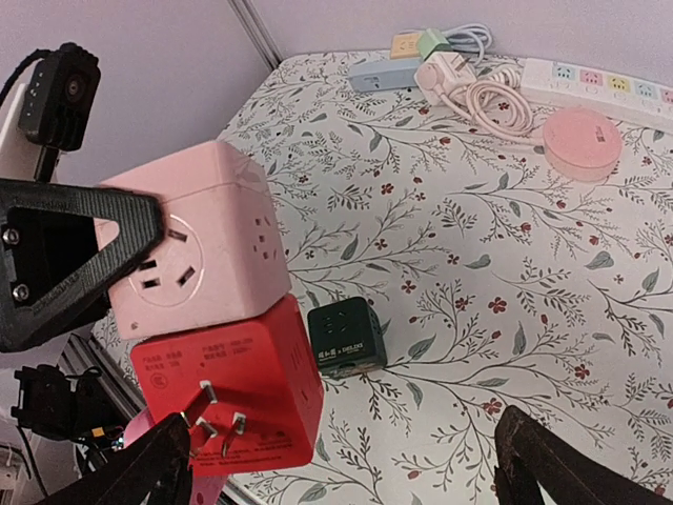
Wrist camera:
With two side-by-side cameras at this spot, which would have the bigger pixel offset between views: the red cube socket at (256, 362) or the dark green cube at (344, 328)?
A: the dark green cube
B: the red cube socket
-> B
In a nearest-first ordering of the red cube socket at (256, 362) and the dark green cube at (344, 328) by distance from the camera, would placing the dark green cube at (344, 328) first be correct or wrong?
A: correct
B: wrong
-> B
